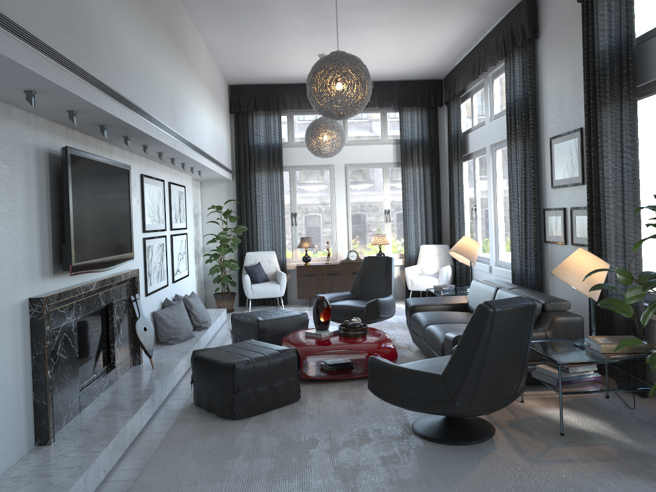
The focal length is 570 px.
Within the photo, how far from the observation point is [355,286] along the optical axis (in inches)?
254

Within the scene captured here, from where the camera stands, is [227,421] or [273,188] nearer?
[227,421]

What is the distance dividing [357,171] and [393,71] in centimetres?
157

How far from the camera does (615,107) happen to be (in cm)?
390

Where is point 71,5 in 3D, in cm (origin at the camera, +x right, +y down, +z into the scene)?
(-119, -101, 263)

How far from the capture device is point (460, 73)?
7.54 m

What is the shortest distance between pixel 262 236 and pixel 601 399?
5.54 m

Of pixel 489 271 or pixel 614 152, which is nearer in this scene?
pixel 614 152

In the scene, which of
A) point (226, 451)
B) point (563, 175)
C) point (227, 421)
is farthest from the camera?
point (563, 175)

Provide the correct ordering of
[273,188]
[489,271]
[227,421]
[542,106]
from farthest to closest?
1. [273,188]
2. [489,271]
3. [542,106]
4. [227,421]

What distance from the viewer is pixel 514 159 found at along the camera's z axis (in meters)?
5.81

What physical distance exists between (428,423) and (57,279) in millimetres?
2302

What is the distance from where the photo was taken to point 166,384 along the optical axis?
4.12 m

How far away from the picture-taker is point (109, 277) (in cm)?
395

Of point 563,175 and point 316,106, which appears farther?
point 563,175

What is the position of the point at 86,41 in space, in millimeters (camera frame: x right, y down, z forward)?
(-1192, -899, 2805)

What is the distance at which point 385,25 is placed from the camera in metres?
6.08

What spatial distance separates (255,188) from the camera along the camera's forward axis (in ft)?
27.7

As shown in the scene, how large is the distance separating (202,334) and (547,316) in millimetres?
3298

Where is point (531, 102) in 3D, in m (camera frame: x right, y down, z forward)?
(1.95, -1.16, 5.45)

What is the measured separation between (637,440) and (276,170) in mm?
6217

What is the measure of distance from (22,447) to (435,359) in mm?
2314

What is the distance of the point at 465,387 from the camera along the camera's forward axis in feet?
9.50
